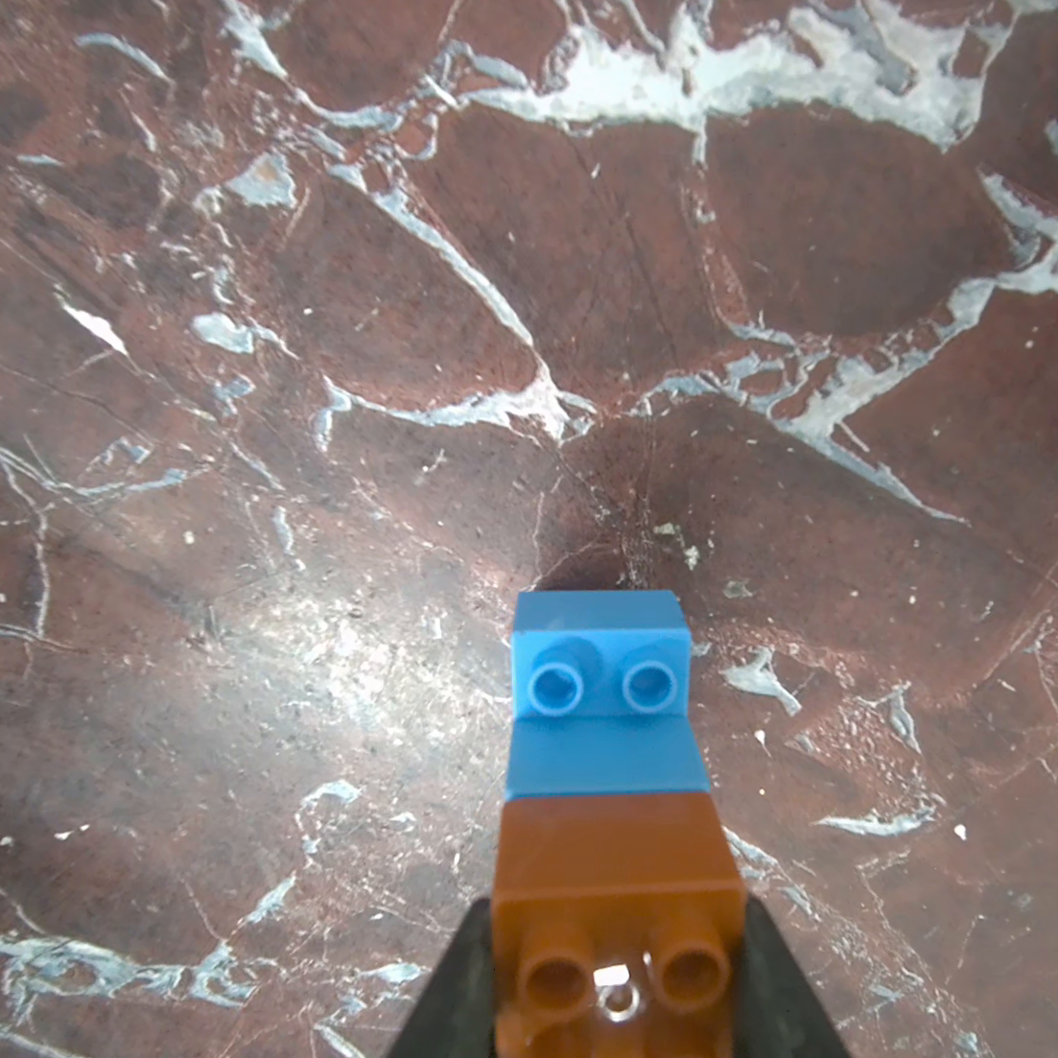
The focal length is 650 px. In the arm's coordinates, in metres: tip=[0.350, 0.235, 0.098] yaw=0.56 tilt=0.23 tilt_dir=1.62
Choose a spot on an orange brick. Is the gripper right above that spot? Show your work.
Orange brick: pixel (608, 862)
Spot straight below the gripper: (615, 929)
Gap right in the image ≈ -0.002 m
Gap up in the image ≈ 0.018 m
Image right, in the arm's axes = (cos(yaw), sin(yaw)) = (cos(0.56), sin(0.56)) = (0.847, 0.531)
Image up, in the arm's axes = (-sin(yaw), cos(yaw)) = (-0.531, 0.847)
Move = gap right * image right + gap up * image up = -0.002 * (0.847, 0.531) + 0.018 * (-0.531, 0.847) = (-0.011, 0.014) m
Goal = tip + move = (0.350, 0.235) + (-0.011, 0.014) = (0.339, 0.249) m
Length of the move = sqrt((-0.011)^2 + 0.014^2) = 0.018 m
Lined up (within 0.02 m)? 0.018 < 0.02, so yes
